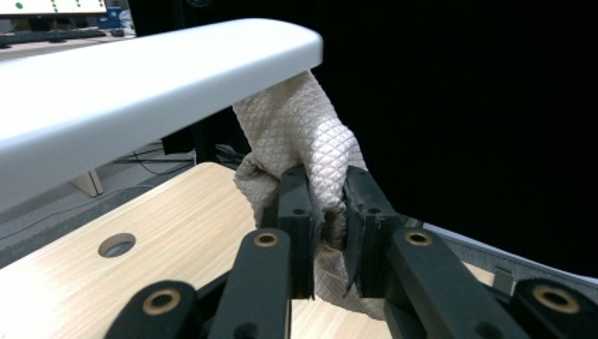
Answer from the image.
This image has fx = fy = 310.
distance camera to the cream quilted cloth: 9.9 cm
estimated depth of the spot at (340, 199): 9.4 cm
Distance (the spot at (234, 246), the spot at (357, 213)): 39.3 cm
